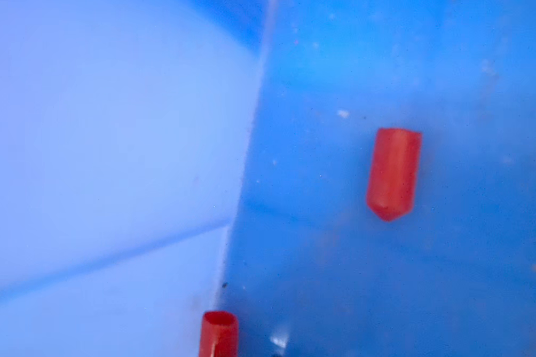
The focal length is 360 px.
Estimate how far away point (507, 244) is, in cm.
8.2
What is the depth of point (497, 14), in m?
0.08
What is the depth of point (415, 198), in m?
0.09
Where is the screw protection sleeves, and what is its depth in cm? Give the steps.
Pixel: (393, 173)
Endpoints: (386, 221), (401, 128)
Apparent size = √((401 − 386)² + (221 − 128)²) = 94 px
Real size ≈ 2.2 cm
Depth = focal length × real size ÷ apparent size = 360 × 2.2 ÷ 94 = 8.4 cm
